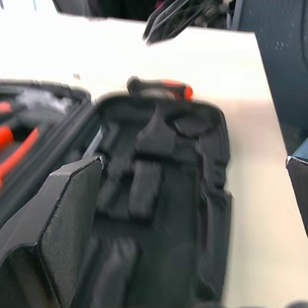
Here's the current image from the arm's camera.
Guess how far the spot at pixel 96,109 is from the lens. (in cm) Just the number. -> 30.4
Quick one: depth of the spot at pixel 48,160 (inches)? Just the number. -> 9.0
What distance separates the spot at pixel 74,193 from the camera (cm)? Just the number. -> 7.7
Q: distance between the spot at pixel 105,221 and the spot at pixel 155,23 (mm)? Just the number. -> 198
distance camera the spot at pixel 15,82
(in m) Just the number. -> 0.348
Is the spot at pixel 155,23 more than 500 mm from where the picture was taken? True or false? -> False.
